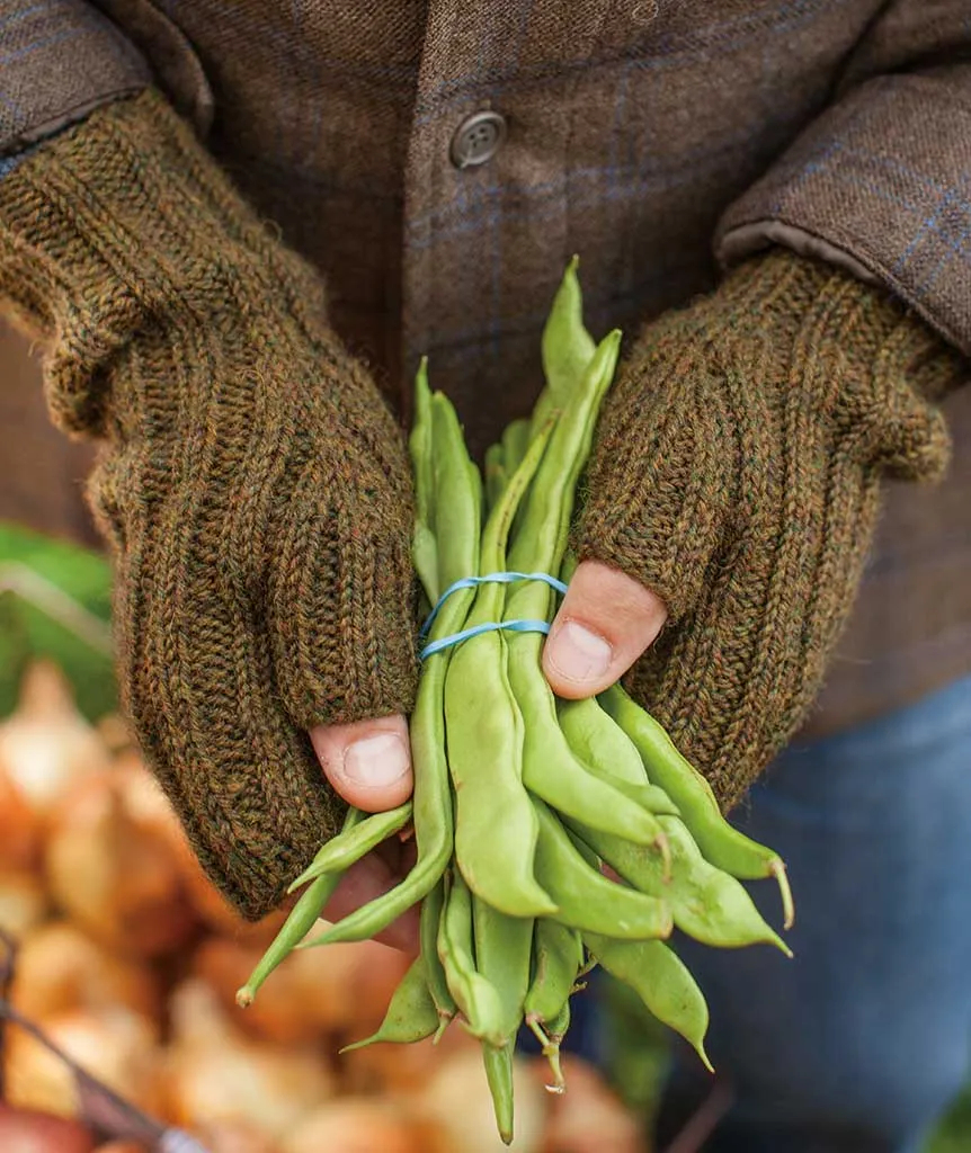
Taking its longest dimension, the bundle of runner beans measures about 9.2 inches.
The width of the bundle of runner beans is 3.5 inches.
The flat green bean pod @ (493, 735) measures 0.8 inches across.
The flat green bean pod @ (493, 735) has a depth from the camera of 19.2 inches.
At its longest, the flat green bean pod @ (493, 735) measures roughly 5.1 inches.
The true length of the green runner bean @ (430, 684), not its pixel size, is 5.8 inches.
